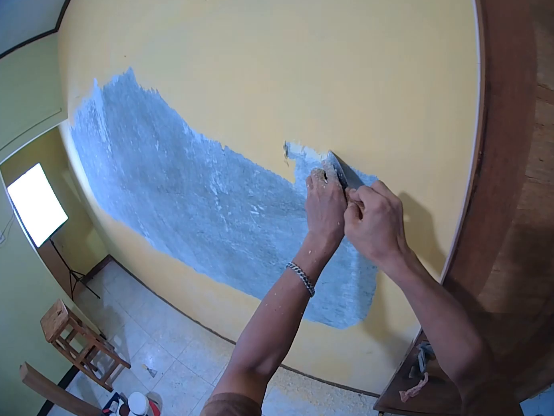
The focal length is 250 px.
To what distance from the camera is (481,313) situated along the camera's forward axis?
13.24 inches

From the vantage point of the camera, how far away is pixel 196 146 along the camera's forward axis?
2.119 feet

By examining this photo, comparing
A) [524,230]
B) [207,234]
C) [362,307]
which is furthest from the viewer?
[207,234]

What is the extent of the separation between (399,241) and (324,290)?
454 millimetres

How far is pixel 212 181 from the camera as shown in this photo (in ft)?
2.245

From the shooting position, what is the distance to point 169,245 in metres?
1.151

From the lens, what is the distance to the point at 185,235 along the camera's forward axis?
0.984 metres

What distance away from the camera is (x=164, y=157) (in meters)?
0.759

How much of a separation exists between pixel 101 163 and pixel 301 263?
149.8 cm

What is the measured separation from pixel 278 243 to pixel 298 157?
0.929 ft

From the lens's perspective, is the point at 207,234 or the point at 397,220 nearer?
the point at 397,220

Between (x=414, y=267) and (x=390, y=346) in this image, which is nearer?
(x=414, y=267)

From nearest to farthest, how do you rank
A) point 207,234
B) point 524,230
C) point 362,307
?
point 524,230, point 362,307, point 207,234

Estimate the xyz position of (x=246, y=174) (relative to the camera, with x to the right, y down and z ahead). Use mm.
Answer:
(-77, -83, 599)

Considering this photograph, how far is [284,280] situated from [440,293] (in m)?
0.228

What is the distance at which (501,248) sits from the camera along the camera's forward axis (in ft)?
0.846

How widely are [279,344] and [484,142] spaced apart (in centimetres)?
38.8

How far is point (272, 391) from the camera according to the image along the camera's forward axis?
1335mm

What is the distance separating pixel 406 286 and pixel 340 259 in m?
0.319

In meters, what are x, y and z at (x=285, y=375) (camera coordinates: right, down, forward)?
(0.024, 1.177, 1.446)

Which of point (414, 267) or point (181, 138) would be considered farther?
point (181, 138)

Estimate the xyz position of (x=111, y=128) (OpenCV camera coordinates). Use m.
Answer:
(-0.792, -0.365, 0.920)

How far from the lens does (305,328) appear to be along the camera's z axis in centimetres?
91.4
